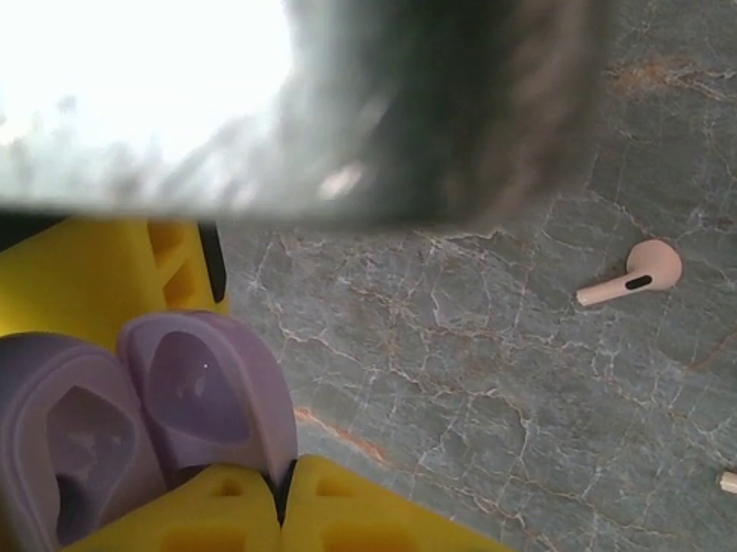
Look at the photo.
Compared to the lid @ (208, 390), is the pale pink earbud @ (631, 277) more to the left or to the right in this photo?
Answer: right
The pale pink earbud @ (631, 277) remains still. In the picture, must the lid @ (208, 390) travel down or up to get to it?
Answer: up
Imagine the robot picked up the pale pink earbud @ (631, 277) and placed it at the lid @ (208, 390). Would it have moved the object closer to the camera or farther from the camera?
Answer: closer
